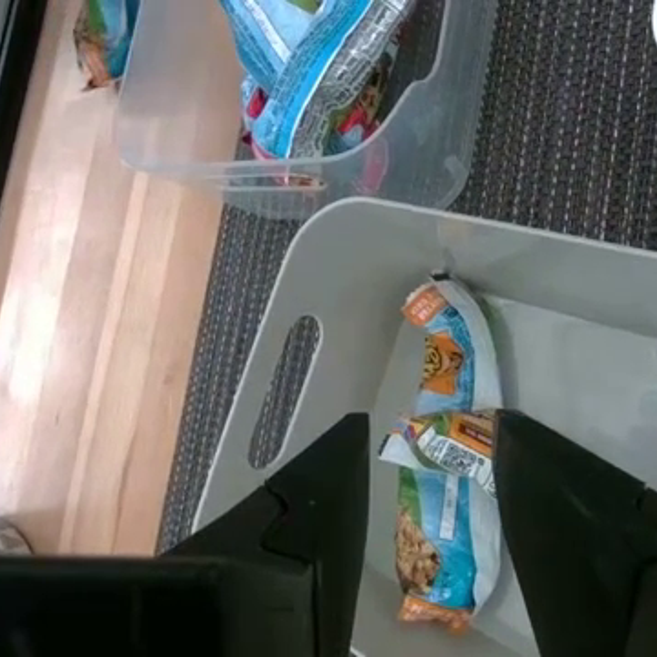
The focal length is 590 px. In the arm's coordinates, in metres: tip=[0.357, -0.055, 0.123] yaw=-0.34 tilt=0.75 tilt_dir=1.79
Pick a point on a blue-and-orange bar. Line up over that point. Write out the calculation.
Blue-and-orange bar: pixel (448, 455)
Going straight down, the gripper lands at: (539, 466)
Offset right in the image ≈ -0.021 m
Offset up in the image ≈ 0.002 m
Image right, in the arm's axes = (cos(yaw), sin(yaw)) = (cos(-0.34), sin(-0.34)) = (0.943, -0.333)
Image up, in the arm's axes = (-sin(yaw), cos(yaw)) = (0.333, 0.943)
Move = offset right · image right + offset up · image up = -0.021 · (0.943, -0.333) + 0.002 · (0.333, 0.943) = (-0.019, 0.009) m
New position = tip + move = (0.357, -0.055) + (-0.019, 0.009) = (0.338, -0.046) m
Length of the move = √((-0.019)² + 0.009²) = 0.021 m
Already lined up (within 0.02 m)? 0.021 ≥ 0.02, so no
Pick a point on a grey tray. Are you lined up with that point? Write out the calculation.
Grey tray: pixel (626, 395)
Going straight down, the gripper lands at: (539, 466)
Offset right in the image ≈ 0.034 m
Offset up in the image ≈ 0.025 m
Image right, in the arm's axes = (cos(yaw), sin(yaw)) = (cos(-0.34), sin(-0.34)) = (0.943, -0.333)
Image up, in the arm's axes = (-sin(yaw), cos(yaw)) = (0.333, 0.943)
Move = offset right · image right + offset up · image up = 0.034 · (0.943, -0.333) + 0.025 · (0.333, 0.943) = (0.040, 0.012) m
New position = tip + move = (0.357, -0.055) + (0.040, 0.012) = (0.397, -0.043) m
Length of the move = √(0.040² + 0.012²) = 0.042 m
Lined up (within 0.02 m)? 0.042 ≥ 0.02, so no
